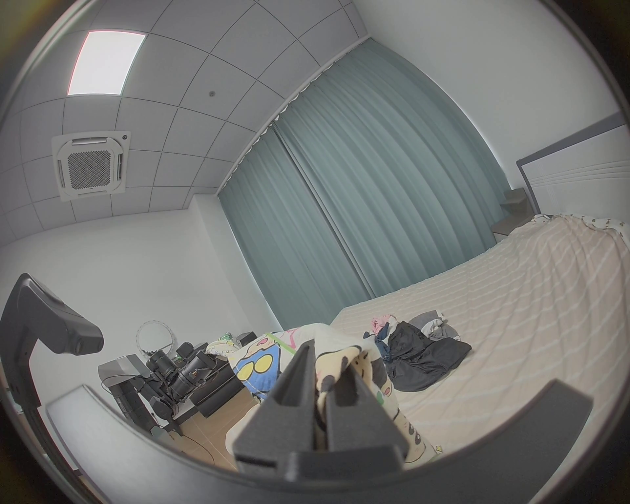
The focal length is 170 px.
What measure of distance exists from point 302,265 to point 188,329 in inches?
71.33

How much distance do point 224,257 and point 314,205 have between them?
1.593 m

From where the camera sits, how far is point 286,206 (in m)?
2.089

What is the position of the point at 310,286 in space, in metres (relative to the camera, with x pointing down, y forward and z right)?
(0.446, 2.183, -0.052)

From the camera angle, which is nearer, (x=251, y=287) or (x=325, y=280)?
(x=325, y=280)

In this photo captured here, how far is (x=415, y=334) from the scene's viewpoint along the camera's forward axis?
1.857 ft

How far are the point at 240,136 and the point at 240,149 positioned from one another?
0.847 feet

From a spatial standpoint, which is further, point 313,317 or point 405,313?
point 313,317

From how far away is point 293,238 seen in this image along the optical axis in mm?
2154

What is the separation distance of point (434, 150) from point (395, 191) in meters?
0.544

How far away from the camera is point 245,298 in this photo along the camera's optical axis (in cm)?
238.9

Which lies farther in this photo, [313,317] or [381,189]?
[313,317]

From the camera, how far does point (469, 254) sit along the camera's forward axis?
48.67 inches

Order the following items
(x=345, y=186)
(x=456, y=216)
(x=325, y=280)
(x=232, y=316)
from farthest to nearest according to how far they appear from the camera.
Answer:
(x=232, y=316), (x=325, y=280), (x=345, y=186), (x=456, y=216)

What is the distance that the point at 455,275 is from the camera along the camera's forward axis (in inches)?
37.99

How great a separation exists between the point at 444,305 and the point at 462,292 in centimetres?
13.9

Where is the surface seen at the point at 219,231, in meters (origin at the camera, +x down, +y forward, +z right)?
(-0.341, 2.525, -1.548)

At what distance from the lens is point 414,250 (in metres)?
1.483

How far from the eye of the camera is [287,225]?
2150mm

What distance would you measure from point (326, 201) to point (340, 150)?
22.44 inches

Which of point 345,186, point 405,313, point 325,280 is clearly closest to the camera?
point 405,313

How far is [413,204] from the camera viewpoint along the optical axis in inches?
55.31

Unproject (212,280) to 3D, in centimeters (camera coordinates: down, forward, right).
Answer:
(44.5, 245.4, -164.7)
